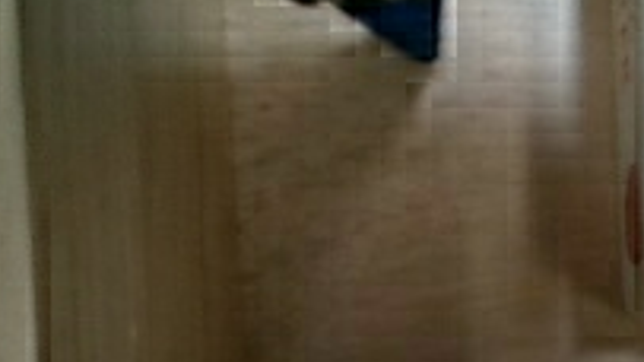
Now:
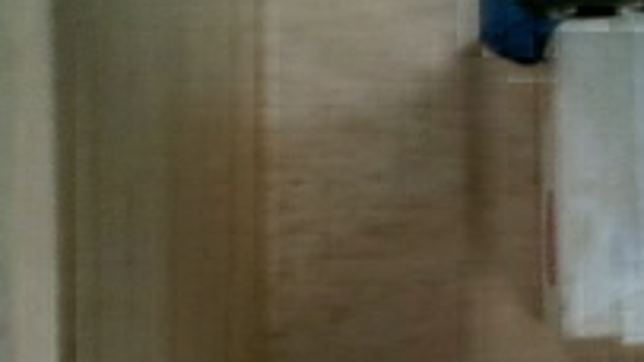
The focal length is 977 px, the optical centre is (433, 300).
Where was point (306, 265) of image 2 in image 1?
[279, 198]
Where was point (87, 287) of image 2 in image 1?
[57, 159]
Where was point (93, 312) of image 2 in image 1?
[65, 191]
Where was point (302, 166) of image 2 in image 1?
[270, 93]
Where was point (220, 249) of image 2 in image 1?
[191, 167]
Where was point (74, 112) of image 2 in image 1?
out of view
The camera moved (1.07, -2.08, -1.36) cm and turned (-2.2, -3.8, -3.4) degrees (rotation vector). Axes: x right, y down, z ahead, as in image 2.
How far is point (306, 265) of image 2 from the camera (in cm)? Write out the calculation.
In image 1: (279, 198)
Lens distortion: small
Corrected for the turn = (279, 198) rotated by (2.2, 3.8, 3.4) degrees = (352, 154)
Shift in y = 154 - 265 = -111 px
Pixels from centre = 154 - 300 = -146 px
Depth = (focal length · move down - pixels from centre · move ahead) / shift = (977 · (-2.08) - (-146) · (-1.36)) / (-111) = (-2032.16 - 198.56) / (-111) = -2230.72 / (-111) = 20.1 cm
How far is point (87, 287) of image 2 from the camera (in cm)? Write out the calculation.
In image 1: (57, 159)
Lens distortion: small
Corrected for the turn = (57, 159) rotated by (2.2, 3.8, 3.4) degrees = (137, 104)
Shift in y = 104 - 287 = -183 px
Pixels from centre = 104 - 300 = -196 px
Depth = (focal length · move down - pixels from centre · move ahead) / shift = (977 · (-2.08) - (-196) · (-1.36)) / (-183) = (-2032.16 - 266.56) / (-183) = -2298.72 / (-183) = 12.6 cm
